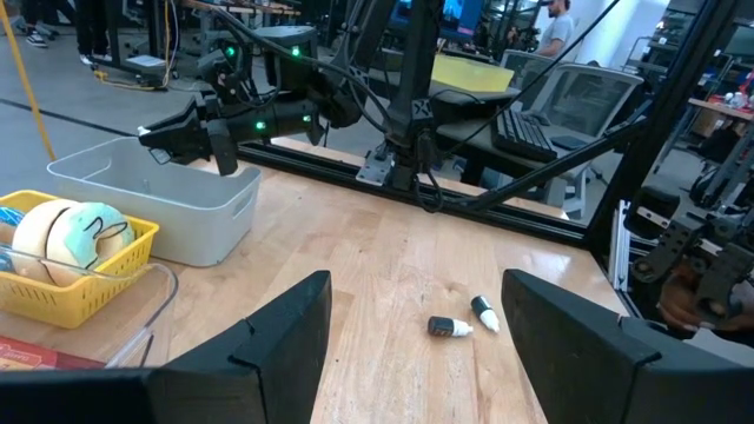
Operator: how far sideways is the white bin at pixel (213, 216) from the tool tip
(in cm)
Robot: From here, 18.6 centimetres left.
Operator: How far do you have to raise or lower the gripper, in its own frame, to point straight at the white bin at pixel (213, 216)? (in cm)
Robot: Go 8.1 centimetres down.
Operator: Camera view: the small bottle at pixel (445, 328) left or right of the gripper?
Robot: Looks like right.
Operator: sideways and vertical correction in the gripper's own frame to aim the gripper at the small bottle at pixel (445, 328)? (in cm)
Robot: Shift 6.0 centimetres right and 19.9 centimetres down.
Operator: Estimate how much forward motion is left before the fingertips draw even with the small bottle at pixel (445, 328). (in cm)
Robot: 24.9 centimetres ahead.
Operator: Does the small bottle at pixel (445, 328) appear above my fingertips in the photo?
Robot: No.
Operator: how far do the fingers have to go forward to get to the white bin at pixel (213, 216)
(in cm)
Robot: It's 27.7 centimetres.
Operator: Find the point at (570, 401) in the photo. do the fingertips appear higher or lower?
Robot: The fingertips are higher in the photo.
